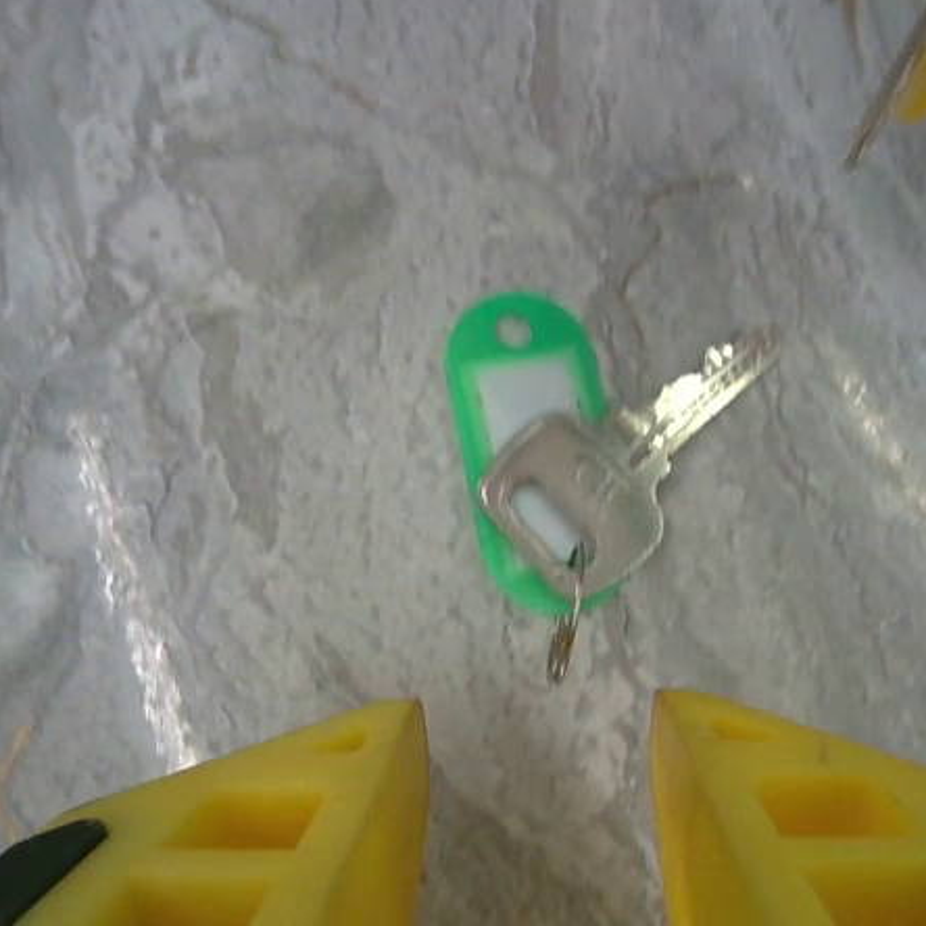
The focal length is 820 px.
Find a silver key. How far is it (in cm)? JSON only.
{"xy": [597, 472], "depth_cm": 12.0}
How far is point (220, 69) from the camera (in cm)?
13.8
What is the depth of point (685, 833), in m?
0.08
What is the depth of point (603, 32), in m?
0.14
